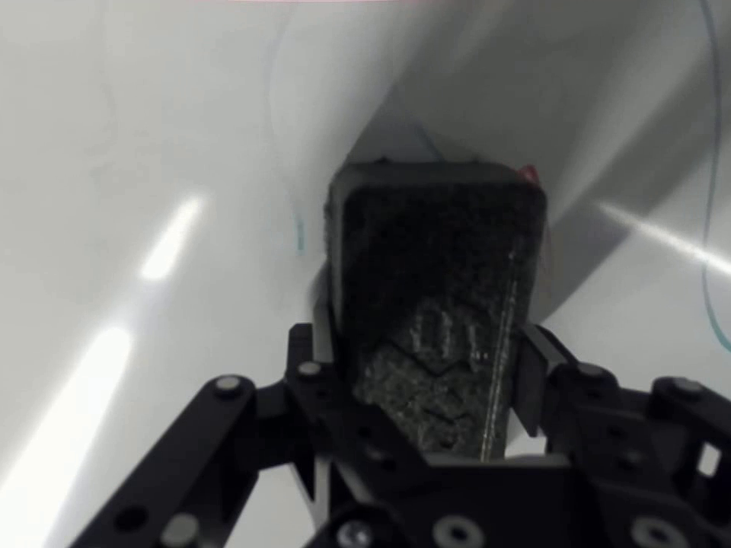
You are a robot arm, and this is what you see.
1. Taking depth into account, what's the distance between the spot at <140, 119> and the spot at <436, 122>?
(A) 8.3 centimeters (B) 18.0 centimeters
(A)
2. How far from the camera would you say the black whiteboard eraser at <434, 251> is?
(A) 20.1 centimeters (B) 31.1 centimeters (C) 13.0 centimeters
(C)
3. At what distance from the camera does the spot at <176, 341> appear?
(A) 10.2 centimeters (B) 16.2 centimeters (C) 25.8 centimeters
(B)
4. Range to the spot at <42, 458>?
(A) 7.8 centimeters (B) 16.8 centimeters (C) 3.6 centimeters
(B)
